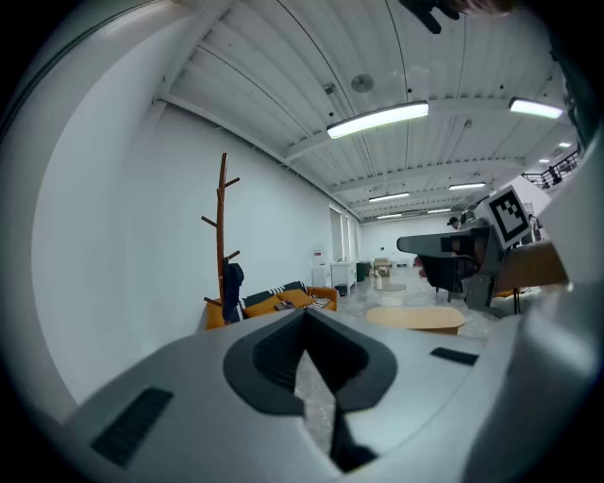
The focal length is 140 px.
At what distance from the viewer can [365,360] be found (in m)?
0.050

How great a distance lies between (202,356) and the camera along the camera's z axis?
0.147ft

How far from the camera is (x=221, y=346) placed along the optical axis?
5.4 centimetres

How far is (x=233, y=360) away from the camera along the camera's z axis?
46mm

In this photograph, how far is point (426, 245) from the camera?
0.481ft

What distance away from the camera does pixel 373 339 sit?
0.061 m

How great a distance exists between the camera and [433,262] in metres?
0.166

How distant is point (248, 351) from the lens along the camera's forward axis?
0.173 ft

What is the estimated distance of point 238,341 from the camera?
0.195 ft
